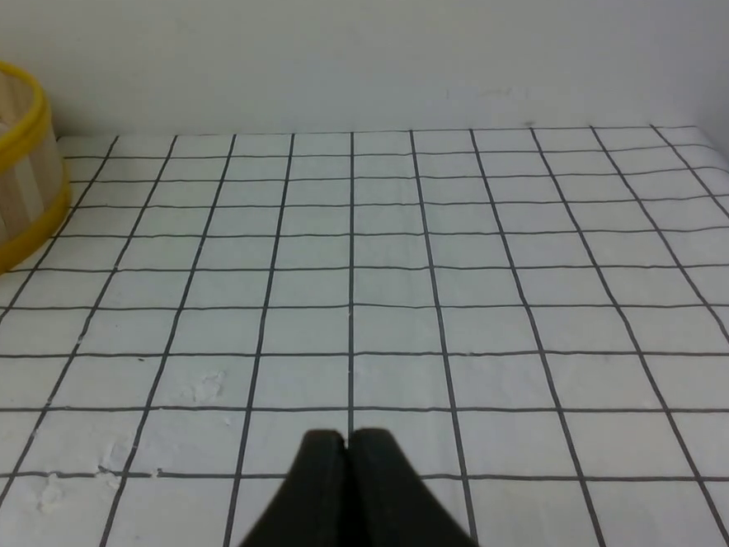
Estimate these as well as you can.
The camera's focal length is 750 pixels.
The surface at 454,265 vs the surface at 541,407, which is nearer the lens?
The surface at 541,407.
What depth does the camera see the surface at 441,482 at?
13.2 inches.
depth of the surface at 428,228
20.2 inches.
